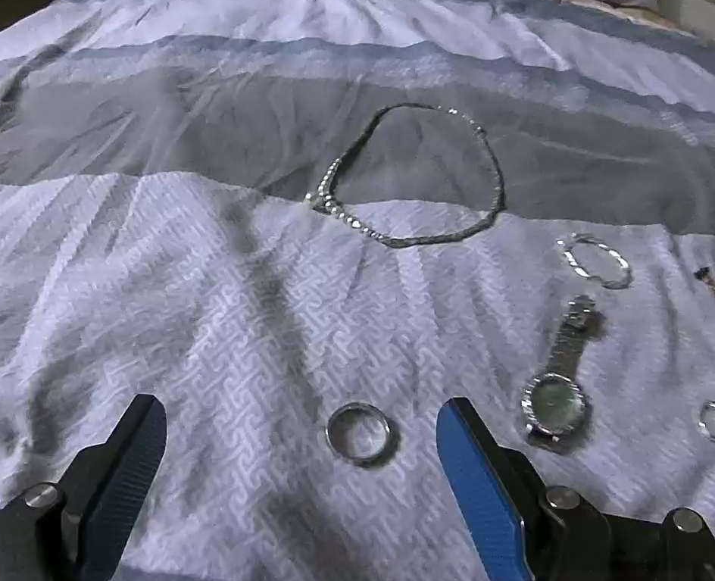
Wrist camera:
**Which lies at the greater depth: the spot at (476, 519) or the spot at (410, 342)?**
the spot at (410, 342)

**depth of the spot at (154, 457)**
Roughly 3.9 in from the viewpoint.

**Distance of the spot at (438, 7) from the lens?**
It's about 22.8 in away.

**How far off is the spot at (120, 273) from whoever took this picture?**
Approximately 6.9 in.

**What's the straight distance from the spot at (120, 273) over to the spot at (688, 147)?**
That's roughly 17.6 in.

